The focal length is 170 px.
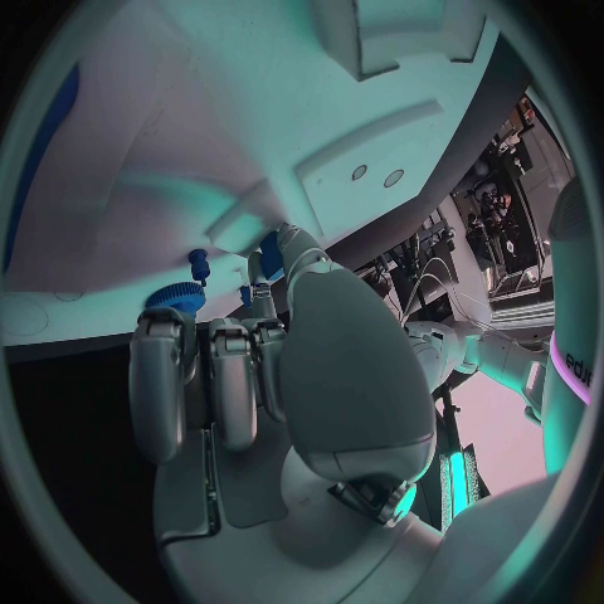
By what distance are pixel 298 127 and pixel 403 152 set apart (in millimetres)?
90

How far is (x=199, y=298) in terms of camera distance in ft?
0.500

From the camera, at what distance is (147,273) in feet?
0.311

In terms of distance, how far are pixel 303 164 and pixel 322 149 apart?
0.044 feet

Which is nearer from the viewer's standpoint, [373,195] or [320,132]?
[320,132]

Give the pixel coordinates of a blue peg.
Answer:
(200, 264)

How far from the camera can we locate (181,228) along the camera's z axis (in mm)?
84

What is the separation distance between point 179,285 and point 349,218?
0.580ft

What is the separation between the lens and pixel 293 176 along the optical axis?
95mm

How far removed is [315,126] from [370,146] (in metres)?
0.040

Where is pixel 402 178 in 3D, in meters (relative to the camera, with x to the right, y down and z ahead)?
(0.102, -0.097, 0.131)

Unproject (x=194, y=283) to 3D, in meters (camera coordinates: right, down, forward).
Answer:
(-0.098, -0.014, 0.144)

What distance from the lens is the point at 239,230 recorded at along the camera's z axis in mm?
106

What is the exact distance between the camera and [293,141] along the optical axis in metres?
0.072

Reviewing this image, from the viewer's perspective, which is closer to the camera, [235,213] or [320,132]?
[320,132]

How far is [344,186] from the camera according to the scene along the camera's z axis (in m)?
0.113

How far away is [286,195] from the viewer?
0.107 metres
